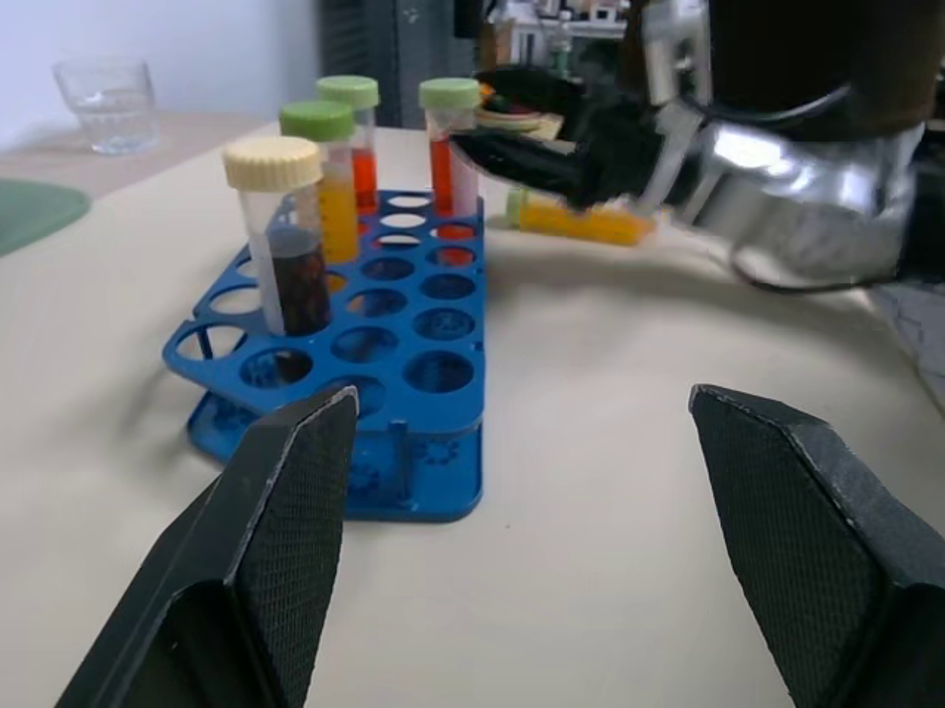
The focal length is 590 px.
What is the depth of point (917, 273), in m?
0.346
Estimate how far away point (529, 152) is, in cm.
31.2
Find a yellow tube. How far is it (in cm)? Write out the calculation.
Position in the image: (533, 213)
Endpoints: (507, 206), (645, 234)
Size in pixels = sqrt((645 - 507)**2 + (234 - 206)**2) = 141 px
True size ~ 11.0 cm
Depth = focal length * true size / size in pixels = 590 * 11.0 / 141 = 46.0 cm
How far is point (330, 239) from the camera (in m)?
0.306
